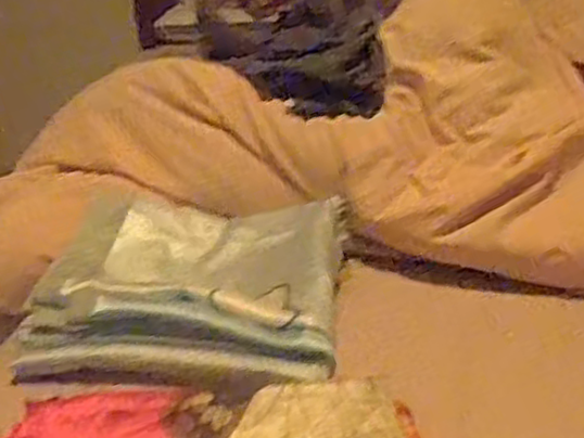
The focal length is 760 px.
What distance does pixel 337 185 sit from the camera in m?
0.90

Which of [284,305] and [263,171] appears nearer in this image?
[284,305]

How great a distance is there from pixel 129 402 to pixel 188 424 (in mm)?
56

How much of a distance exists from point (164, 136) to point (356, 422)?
495 mm

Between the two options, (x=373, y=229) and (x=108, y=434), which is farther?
(x=373, y=229)

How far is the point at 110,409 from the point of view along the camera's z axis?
631 mm

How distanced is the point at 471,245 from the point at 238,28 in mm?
426

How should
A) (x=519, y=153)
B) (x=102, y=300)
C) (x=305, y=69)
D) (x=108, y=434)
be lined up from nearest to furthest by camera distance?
(x=108, y=434) < (x=102, y=300) < (x=519, y=153) < (x=305, y=69)

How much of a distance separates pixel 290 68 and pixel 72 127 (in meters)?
0.29

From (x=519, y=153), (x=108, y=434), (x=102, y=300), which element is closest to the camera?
(x=108, y=434)

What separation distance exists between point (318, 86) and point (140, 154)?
0.24m

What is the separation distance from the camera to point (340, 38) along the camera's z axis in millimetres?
938

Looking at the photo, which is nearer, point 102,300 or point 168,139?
point 102,300

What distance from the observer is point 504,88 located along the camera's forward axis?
0.90m

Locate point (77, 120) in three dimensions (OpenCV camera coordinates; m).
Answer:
(-0.276, -0.126, 0.987)

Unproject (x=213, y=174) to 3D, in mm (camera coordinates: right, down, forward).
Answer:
(-97, -55, 945)

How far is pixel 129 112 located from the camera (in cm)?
98.6

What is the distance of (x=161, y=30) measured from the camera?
3.427ft

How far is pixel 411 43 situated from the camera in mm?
946

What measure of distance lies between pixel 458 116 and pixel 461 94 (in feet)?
0.09

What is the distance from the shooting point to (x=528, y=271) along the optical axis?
0.84 meters

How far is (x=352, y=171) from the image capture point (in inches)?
35.15

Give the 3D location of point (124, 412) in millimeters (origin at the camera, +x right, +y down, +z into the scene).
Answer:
(-141, 163, 629)
